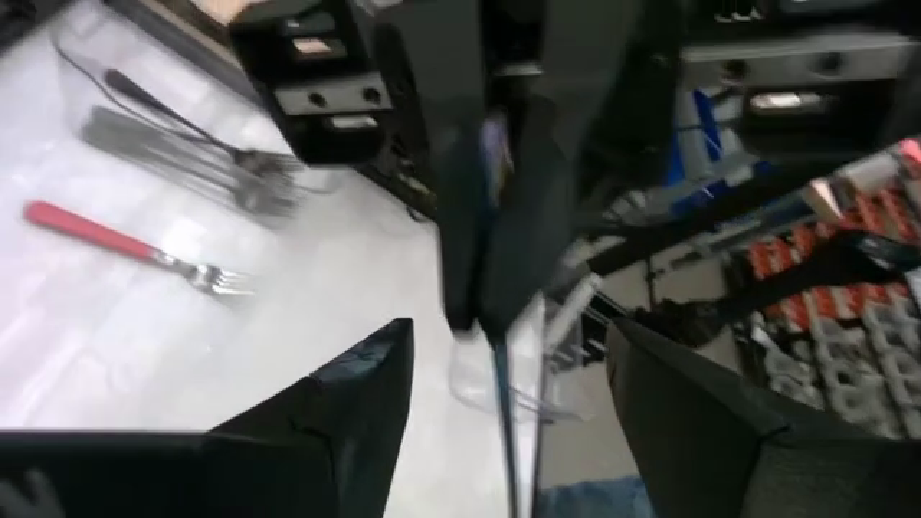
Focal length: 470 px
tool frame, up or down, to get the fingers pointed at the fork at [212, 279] Down.
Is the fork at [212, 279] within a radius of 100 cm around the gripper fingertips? Yes.
